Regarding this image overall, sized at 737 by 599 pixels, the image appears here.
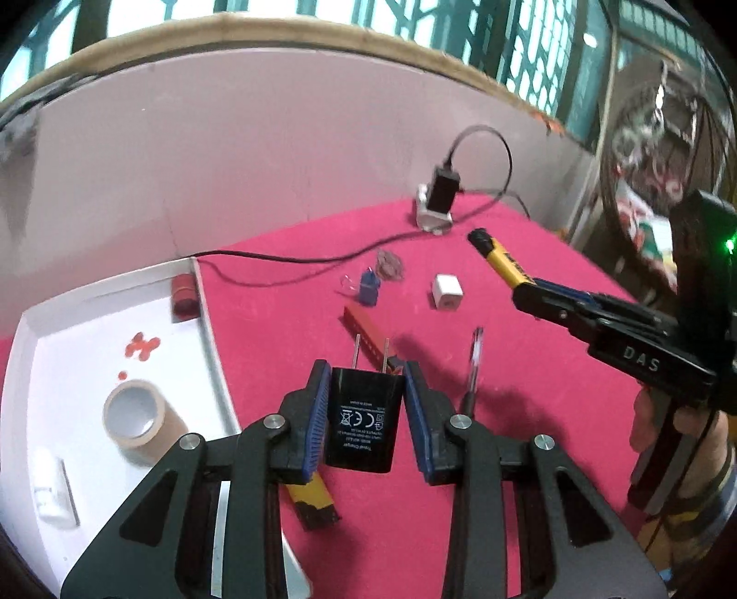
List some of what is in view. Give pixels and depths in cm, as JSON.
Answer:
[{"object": "small red cylinder", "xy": [184, 297], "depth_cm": 22.6}, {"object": "counter", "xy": [286, 295], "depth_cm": 28.7}, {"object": "blue binder clip", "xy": [369, 286], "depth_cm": 27.9}, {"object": "black charger", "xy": [364, 422], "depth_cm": 10.6}]

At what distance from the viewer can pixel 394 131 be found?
1.271ft

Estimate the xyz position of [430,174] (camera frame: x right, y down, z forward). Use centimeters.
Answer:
(12.8, -24.6, 50.1)

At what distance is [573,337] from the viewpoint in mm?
297

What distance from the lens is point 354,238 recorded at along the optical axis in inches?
15.00

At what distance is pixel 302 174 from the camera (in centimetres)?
34.8

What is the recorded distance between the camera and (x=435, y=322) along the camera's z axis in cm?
28.8

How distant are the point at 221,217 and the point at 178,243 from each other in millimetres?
65

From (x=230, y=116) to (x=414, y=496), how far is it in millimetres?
393

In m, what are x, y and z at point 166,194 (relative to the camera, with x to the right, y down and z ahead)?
(-0.221, -0.120, 0.245)

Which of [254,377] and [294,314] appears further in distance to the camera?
[294,314]

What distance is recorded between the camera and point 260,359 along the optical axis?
22.8 cm

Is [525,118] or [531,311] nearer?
[531,311]

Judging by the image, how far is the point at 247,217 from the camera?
0.336m

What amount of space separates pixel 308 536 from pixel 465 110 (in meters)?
0.655

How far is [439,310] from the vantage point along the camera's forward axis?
0.301 m

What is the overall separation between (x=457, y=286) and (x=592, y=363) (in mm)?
212
